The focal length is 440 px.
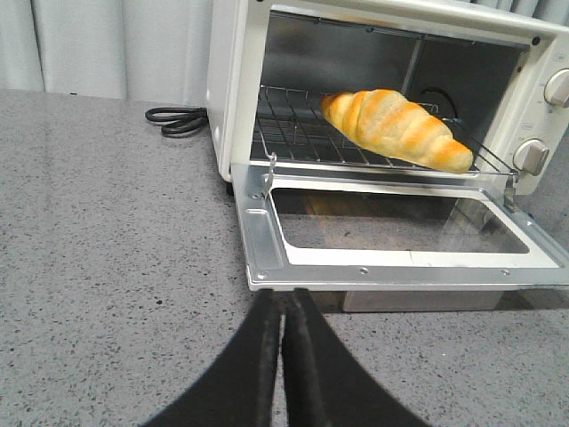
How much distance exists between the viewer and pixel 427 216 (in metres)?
0.471

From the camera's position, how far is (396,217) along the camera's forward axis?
45.8cm

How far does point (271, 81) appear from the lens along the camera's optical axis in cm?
61.9

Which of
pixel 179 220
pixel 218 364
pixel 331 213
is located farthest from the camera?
pixel 331 213

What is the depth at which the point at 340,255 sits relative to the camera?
32.1cm

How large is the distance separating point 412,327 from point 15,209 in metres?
0.329

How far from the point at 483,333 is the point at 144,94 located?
54.3cm

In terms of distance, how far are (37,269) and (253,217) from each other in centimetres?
15.6

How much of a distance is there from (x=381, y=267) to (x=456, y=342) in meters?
0.074

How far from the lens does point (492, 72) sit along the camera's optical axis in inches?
18.48

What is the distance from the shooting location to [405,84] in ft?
2.072

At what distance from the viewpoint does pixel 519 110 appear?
17.47 inches

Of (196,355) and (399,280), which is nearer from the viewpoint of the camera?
(196,355)

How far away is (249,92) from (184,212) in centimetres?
12.4

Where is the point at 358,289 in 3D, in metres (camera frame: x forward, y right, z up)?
(0.300, 0.050, -0.064)

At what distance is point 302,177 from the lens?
1.363 feet

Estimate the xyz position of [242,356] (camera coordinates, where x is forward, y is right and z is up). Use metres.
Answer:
(0.079, -0.008, -0.029)

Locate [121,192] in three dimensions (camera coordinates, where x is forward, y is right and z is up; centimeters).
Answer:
(41.5, -15.4, 0.3)

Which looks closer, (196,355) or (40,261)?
(196,355)

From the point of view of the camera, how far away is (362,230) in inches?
16.63

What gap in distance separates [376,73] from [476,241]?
0.300m

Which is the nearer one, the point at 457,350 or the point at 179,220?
the point at 457,350

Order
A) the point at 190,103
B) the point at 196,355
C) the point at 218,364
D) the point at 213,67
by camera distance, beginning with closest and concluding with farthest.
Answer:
the point at 218,364
the point at 196,355
the point at 213,67
the point at 190,103
